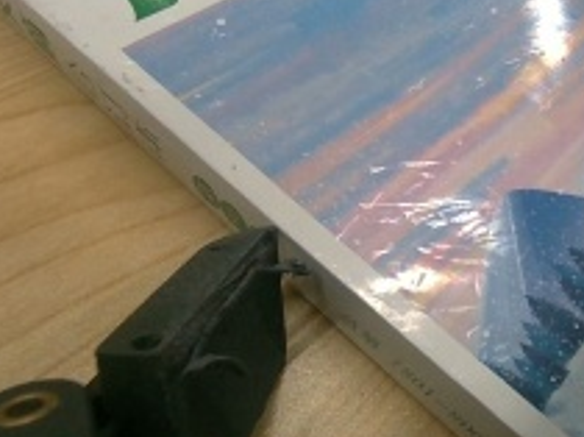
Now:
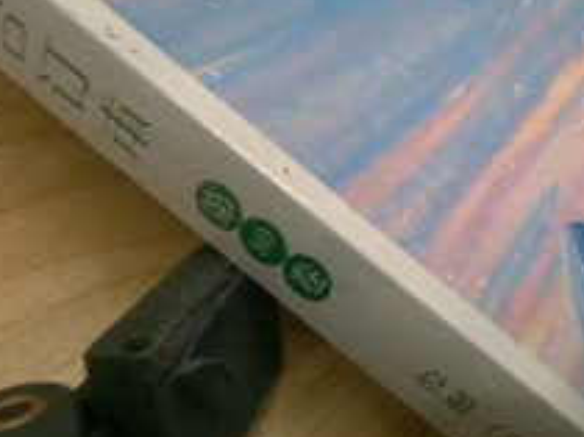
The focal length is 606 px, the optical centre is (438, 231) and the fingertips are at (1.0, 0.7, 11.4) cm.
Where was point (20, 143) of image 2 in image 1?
[49, 111]
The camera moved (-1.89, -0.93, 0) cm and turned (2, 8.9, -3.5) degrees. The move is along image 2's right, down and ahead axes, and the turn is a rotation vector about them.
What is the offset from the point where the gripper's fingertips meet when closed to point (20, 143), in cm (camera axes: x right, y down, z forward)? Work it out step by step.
In image 1: (49, 111)
Lens distortion: small
Without the rotation = (49, 111) rotated by (-2, -8.9, 3.5) degrees = (-87, 90)
Parallax in x = -87 - 20 = -107 px
Pixels from centre = -87 - 438 = -525 px
Depth = (focal length * move right - pixels from centre * move ahead) / parallax = (606 * (-1.89) - (-525) * 0) / (-107) = (-1145.34 - 0) / (-107) = -1145.34 / (-107) = 10.7 cm
Right of the camera = (x - centre x) * depth / focal length = (20 - 438) * 10.7 / 606 = -7.4 cm
Down from the camera = (y - centre y) * depth / focal length = (143 - 231) * 10.7 / 606 = -1.6 cm
Offset = (right, down, depth) - fingertips = (-7.4, -1.6, 10.7) - (1.0, 0.7, 11.4) = (-8.4, -2.3, -0.7) cm
Between the fingers? no
